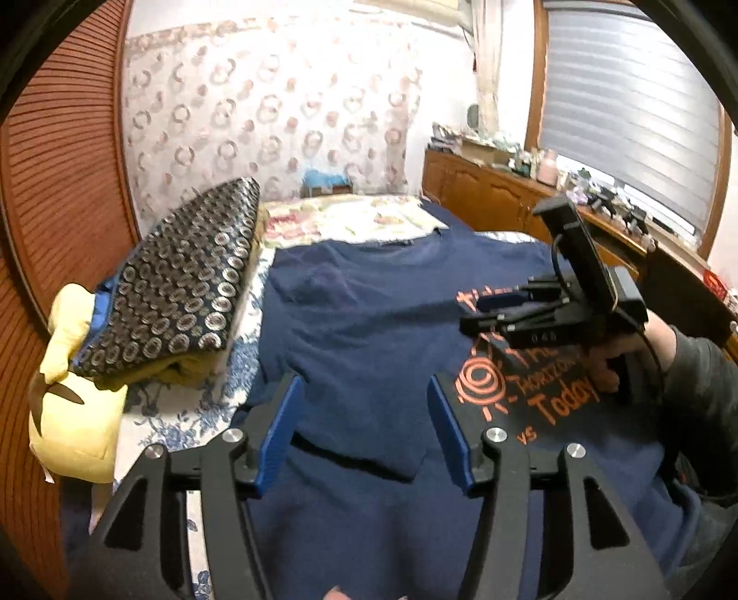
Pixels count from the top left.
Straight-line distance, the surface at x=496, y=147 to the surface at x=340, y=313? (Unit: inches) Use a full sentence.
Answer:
The surface at x=496, y=147 and the surface at x=340, y=313 sit about 72.0 in from each other.
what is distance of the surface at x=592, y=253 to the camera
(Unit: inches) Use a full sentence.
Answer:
The range from the camera to the surface at x=592, y=253 is 6.0 in.
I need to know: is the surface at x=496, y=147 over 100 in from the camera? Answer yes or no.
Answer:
No.
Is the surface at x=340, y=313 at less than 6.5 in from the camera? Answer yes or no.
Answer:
No.
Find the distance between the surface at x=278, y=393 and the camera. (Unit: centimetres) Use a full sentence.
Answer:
Measured from the camera, the surface at x=278, y=393 is 10.1 cm away.
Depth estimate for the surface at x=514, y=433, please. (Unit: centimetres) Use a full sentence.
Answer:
Looking through the camera, the surface at x=514, y=433 is about 17.8 cm away.
